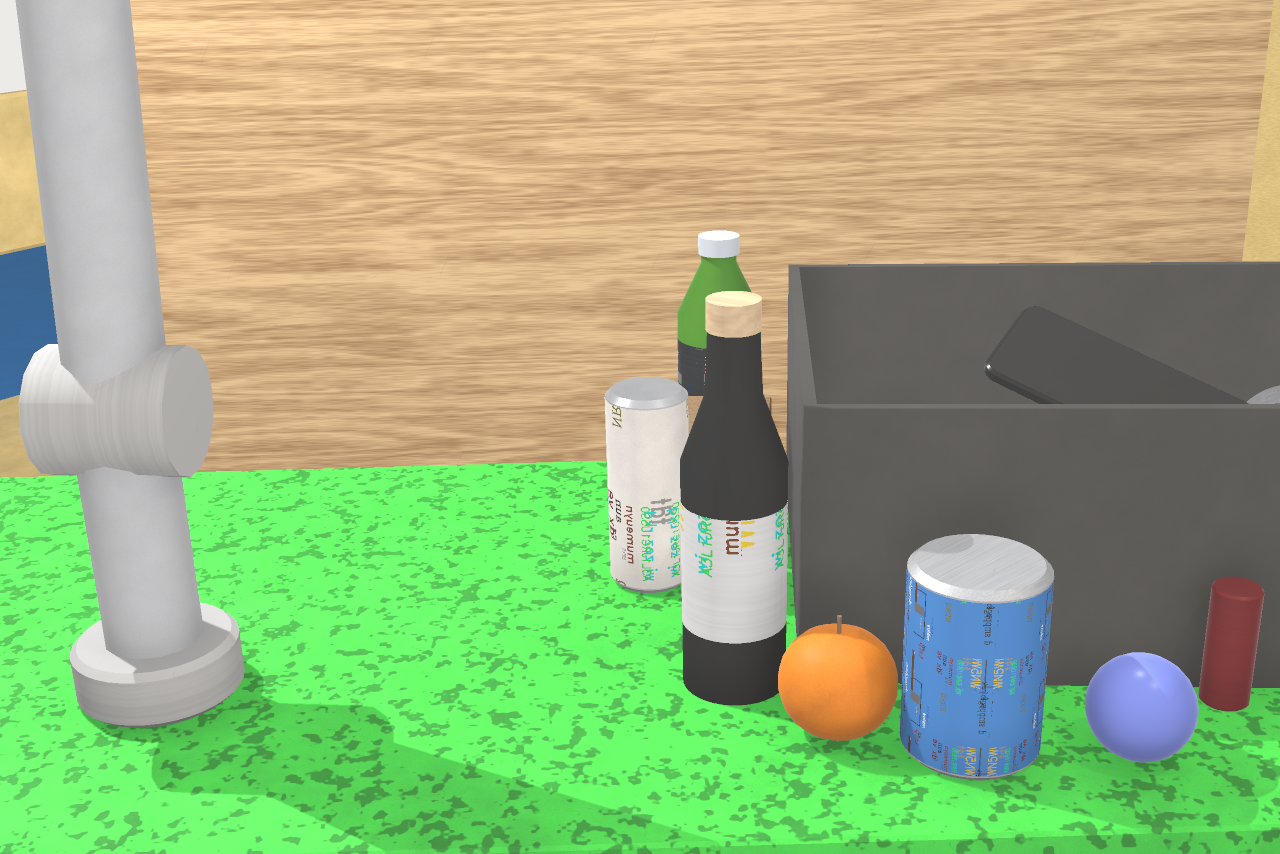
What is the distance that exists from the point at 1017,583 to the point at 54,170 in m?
0.528

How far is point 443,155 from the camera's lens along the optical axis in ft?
4.682

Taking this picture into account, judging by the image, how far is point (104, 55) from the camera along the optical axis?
2.514ft

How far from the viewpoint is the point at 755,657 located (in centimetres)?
85.8

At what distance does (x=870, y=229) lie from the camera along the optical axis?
145.9cm

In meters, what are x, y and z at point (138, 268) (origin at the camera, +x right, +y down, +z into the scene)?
(-0.263, -0.083, 0.802)

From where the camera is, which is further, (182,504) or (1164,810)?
(182,504)

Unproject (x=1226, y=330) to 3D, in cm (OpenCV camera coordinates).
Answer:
(42.1, -6.9, 109.7)

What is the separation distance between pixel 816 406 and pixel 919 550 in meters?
0.096

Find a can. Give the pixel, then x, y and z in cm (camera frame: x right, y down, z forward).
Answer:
[975, 655], at (16.8, 11.4, 76.3)

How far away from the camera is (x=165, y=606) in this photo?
2.810 feet

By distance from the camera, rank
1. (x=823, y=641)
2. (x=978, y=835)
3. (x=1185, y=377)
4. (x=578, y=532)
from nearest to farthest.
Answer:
(x=978, y=835)
(x=823, y=641)
(x=1185, y=377)
(x=578, y=532)

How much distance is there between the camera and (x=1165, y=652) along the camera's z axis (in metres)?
0.867

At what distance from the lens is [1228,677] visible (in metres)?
0.840

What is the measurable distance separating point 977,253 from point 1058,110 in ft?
0.495

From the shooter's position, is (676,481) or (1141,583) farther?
(676,481)

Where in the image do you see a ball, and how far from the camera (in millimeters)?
[1141, 707], 776 millimeters

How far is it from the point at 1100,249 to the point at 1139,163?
0.288ft

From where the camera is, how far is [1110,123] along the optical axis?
56.17 inches
